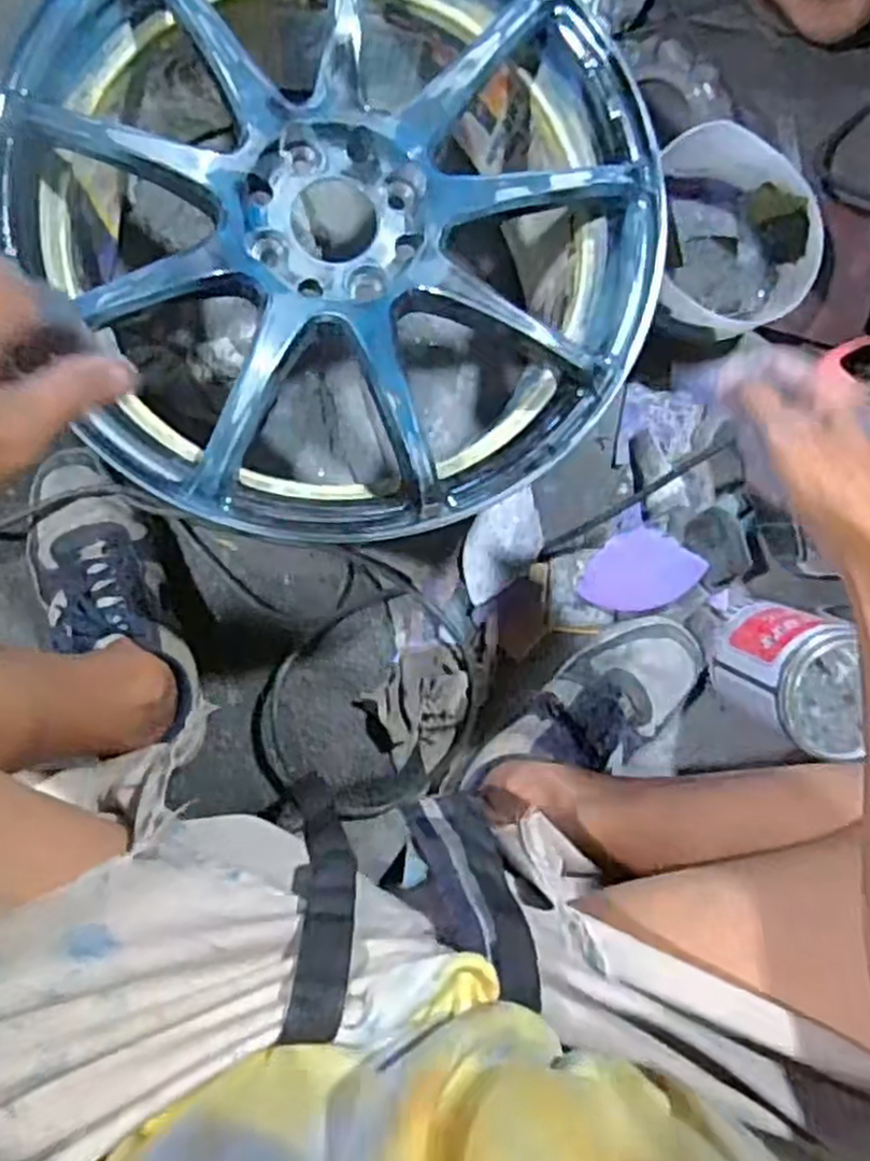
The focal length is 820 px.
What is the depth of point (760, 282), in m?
0.658
